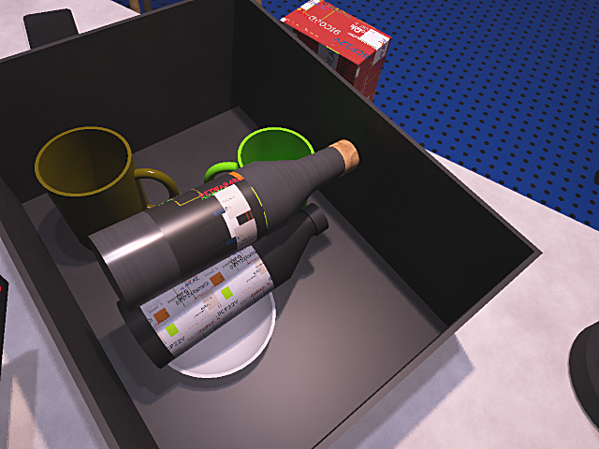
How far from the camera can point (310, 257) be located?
489mm

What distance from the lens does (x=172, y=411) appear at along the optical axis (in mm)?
392

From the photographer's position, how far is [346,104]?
0.410 m

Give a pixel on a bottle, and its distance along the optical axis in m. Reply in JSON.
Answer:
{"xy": [211, 223], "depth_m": 0.311}

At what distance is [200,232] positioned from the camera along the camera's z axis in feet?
1.006

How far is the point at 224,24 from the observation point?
0.490 metres

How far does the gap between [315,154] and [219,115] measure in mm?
255

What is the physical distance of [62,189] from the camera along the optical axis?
1.453 ft

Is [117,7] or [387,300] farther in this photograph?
[117,7]

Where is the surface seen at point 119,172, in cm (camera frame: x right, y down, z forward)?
(-19.7, -5.7, 47.6)

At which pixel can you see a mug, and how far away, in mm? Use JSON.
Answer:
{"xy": [92, 170], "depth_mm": 467}

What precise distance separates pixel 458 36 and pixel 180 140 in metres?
1.731

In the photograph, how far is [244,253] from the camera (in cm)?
36.9

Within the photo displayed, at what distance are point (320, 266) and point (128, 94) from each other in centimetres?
28.2

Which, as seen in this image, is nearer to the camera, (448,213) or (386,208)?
(448,213)

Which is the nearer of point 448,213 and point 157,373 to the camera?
point 448,213

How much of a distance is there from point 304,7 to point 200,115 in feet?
0.637

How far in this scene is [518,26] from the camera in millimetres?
1979

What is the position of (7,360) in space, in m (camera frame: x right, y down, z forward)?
(-0.271, 0.126, 0.405)
